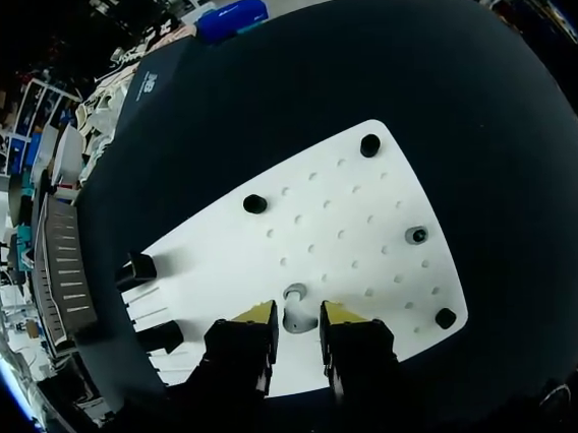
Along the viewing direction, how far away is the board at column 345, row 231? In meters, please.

approx. 0.125m

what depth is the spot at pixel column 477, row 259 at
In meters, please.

approx. 0.104m

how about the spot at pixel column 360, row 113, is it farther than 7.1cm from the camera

yes

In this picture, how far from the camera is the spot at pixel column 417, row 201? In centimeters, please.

approx. 11.5cm

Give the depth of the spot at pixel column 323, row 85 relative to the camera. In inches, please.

approx. 5.7in

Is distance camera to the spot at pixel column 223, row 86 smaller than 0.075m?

no

